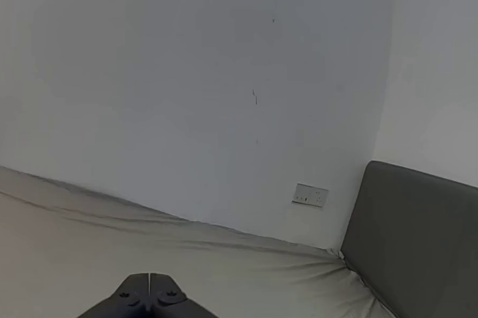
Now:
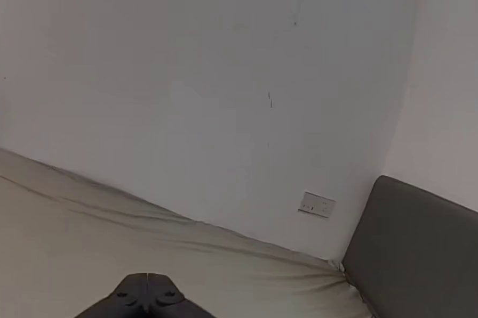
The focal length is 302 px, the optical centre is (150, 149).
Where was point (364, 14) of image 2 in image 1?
[341, 5]
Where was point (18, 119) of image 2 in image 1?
[10, 134]
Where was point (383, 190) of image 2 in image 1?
[375, 175]
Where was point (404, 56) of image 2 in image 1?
[384, 42]
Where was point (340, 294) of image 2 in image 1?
[341, 280]
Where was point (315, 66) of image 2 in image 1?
[296, 60]
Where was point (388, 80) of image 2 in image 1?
[369, 67]
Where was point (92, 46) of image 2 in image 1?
[77, 58]
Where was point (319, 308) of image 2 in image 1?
[320, 295]
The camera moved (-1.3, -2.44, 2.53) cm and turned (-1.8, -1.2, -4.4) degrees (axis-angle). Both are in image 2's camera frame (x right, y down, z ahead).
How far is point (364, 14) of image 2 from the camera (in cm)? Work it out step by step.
Same point in image 1: (341, 5)
Lens distortion: too large to triangulate
Estimated depth: about 116.0 cm
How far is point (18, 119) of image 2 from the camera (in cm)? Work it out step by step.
Same point in image 1: (10, 134)
Lens distortion: too large to triangulate
Estimated depth: about 156.1 cm
